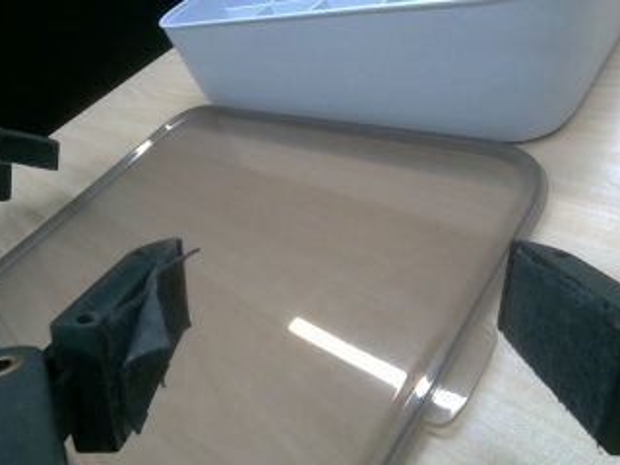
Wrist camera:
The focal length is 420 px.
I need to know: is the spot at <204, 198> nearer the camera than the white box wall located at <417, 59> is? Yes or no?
no
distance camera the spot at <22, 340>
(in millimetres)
243 mm
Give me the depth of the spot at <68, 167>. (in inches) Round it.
15 in
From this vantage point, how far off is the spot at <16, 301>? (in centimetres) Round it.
27 cm
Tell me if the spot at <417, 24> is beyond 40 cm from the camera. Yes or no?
no
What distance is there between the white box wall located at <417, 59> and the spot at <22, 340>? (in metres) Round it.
0.27 m
